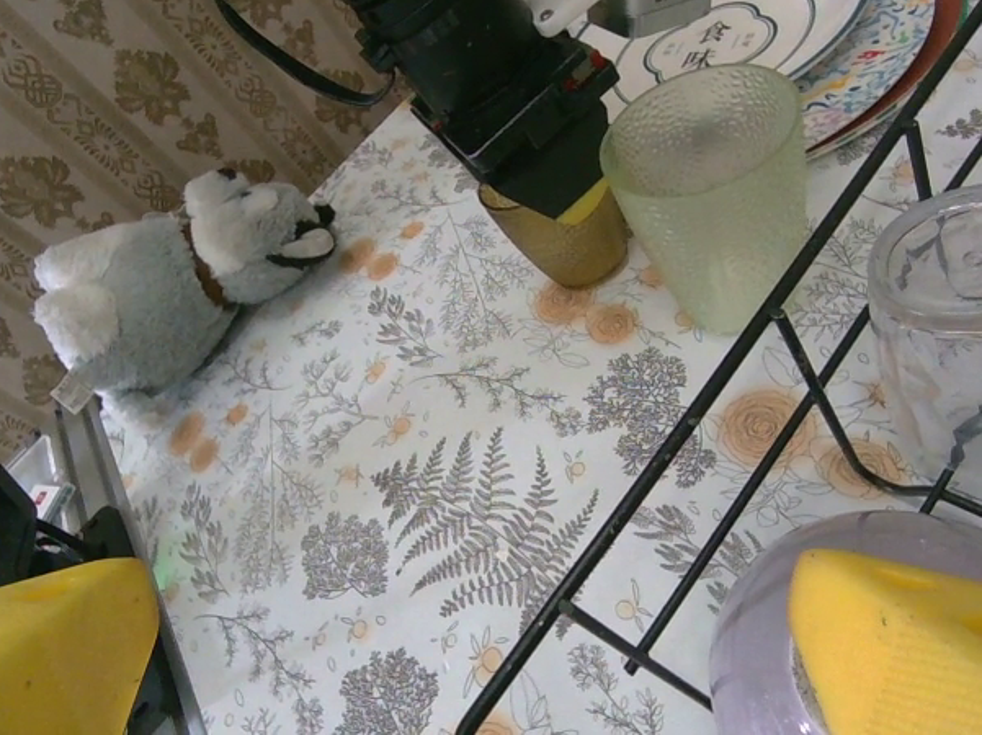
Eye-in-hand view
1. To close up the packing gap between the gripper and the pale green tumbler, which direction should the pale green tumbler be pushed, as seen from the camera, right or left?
left
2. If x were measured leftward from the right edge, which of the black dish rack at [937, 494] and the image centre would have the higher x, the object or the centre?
the centre
